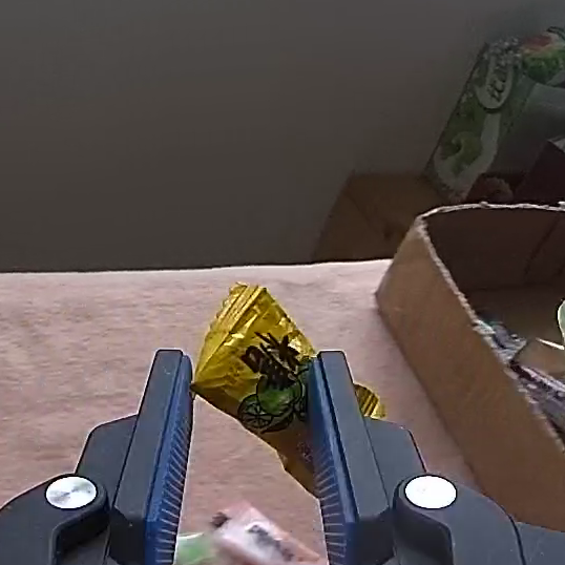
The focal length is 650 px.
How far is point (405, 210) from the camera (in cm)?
94.0
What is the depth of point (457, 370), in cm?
28.4
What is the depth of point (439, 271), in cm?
29.5
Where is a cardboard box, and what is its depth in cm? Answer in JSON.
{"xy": [475, 260], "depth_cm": 37.0}
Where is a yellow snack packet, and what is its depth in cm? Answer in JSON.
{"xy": [253, 356], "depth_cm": 12.5}
